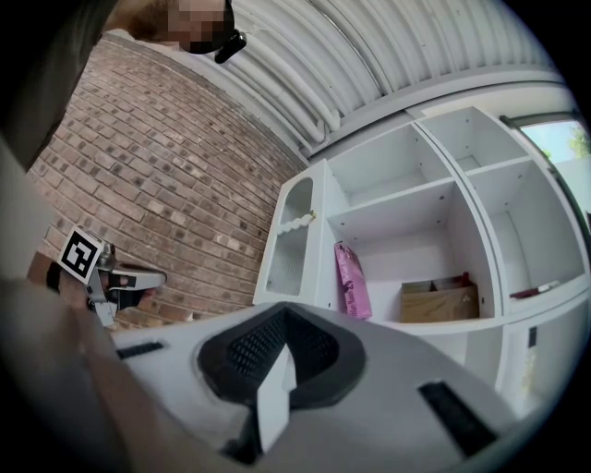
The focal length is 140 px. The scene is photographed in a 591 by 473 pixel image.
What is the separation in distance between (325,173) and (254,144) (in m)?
0.614

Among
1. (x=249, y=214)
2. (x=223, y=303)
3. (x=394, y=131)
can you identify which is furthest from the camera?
(x=249, y=214)

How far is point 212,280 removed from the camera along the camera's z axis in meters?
0.532

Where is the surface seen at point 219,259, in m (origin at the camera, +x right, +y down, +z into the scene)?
(-0.316, 0.100, 0.571)

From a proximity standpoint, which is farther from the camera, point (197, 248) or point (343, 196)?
point (343, 196)

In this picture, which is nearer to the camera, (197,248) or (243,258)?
(197,248)

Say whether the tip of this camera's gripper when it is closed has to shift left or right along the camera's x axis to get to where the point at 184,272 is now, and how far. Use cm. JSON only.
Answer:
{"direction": "left", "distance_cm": 40.8}

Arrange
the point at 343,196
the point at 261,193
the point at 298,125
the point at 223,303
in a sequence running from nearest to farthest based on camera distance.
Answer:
the point at 223,303 < the point at 343,196 < the point at 261,193 < the point at 298,125

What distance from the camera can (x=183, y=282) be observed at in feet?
1.462

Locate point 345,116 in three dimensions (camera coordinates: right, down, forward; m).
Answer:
(0.520, -1.140, 1.040)

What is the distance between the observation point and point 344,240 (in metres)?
0.518

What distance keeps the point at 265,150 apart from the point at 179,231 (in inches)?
31.05

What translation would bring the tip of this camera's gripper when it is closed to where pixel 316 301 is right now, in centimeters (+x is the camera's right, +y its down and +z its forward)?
(7.2, 11.7, 23.4)

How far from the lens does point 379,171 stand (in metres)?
0.557

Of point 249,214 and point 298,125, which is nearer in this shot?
point 249,214

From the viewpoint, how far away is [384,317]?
1.256ft

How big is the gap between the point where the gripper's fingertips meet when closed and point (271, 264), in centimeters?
44.7

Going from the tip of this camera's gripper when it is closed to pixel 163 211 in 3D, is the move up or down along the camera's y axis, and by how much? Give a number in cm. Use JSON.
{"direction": "up", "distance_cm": 15.2}

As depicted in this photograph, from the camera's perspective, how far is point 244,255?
0.664 metres

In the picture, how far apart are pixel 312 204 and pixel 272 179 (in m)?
0.525

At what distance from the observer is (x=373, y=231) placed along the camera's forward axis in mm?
465

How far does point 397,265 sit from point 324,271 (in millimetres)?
287

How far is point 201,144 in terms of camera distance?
57.3 cm

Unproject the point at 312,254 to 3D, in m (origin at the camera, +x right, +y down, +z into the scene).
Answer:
(0.063, 0.054, 0.409)

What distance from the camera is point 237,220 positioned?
67.3 cm

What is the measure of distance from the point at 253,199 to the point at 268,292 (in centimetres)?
51.8

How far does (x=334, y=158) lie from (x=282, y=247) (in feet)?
1.500
